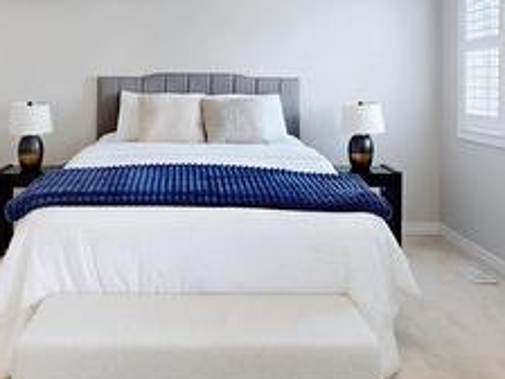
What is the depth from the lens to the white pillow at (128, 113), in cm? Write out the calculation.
Edges: (131, 91), (126, 141)
Real size across the line of sight ≈ 37.0 cm
Size in the image = sqrt((131 - 126)^2 + (141 - 91)^2) = 50 px
Focal length ≈ 560 px
Distance = focal length * real size / size in the image = 560 * 37.0 / 50 = 414.4 cm
